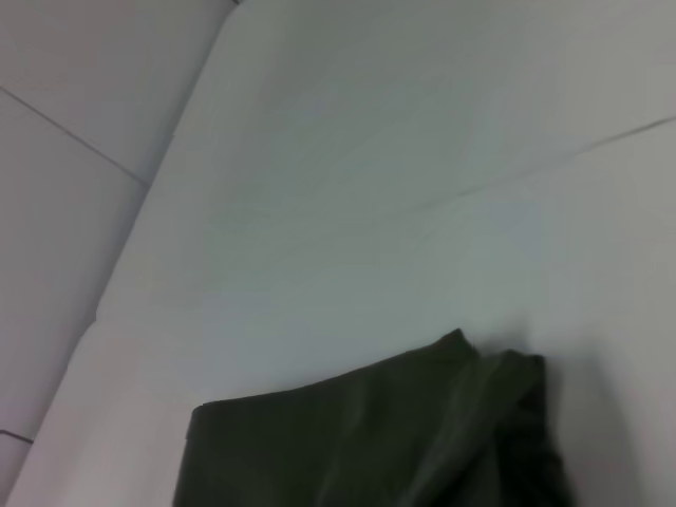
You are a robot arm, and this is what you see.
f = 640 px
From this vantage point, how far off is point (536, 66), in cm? 42.4 centimetres
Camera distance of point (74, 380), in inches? 30.4 inches
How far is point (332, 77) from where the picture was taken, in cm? 65.4 centimetres
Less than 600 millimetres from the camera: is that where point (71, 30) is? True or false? false
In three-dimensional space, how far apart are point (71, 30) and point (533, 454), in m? 0.883 metres
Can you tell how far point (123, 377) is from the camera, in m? 0.667 metres
